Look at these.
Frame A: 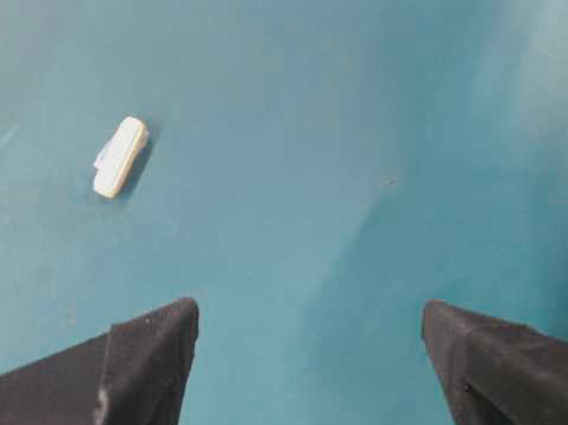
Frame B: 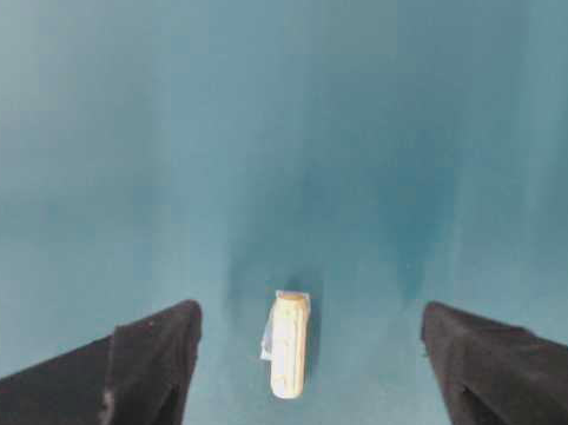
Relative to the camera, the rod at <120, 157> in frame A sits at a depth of 212 millimetres.
